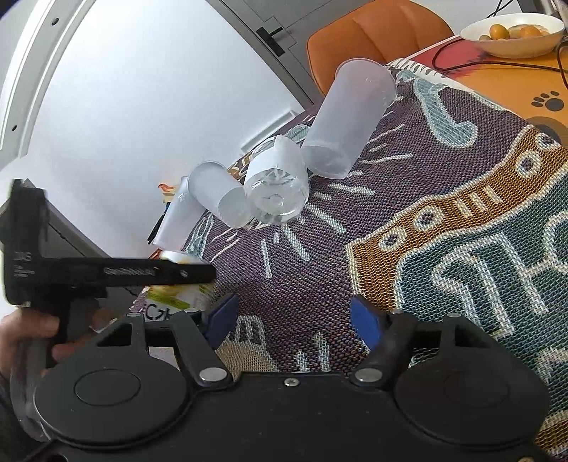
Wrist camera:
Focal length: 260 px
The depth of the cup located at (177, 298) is 204 millimeters.
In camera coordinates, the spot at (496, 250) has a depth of 110 millimeters.
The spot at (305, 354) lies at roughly 156 millimeters from the camera.
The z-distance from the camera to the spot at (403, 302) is 135 millimeters.
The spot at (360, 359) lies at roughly 129 millimeters from the camera.
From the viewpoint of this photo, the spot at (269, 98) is 1545 millimeters away.
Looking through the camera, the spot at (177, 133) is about 1684 millimeters away.
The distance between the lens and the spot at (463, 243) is 126 millimeters.
